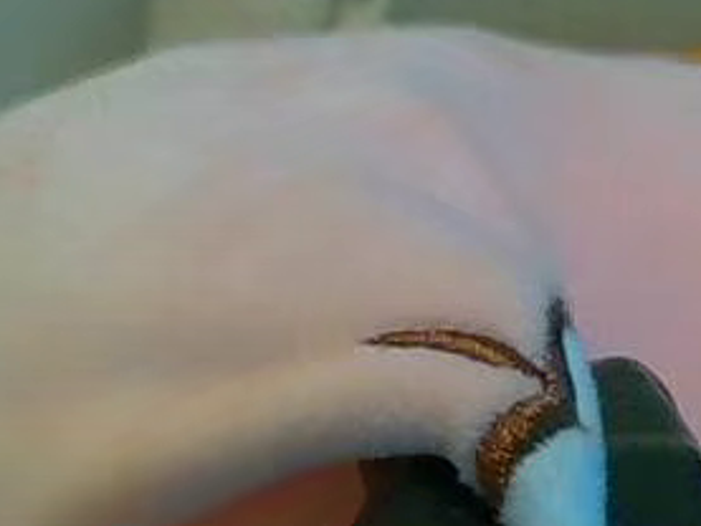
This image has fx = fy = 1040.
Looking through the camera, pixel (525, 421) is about 68 mm away.
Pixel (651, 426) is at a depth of 71 mm.
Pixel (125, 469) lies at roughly 90 mm from the camera.
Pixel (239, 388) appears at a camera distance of 83 mm.
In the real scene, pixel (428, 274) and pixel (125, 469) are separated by 31 mm, point to point.
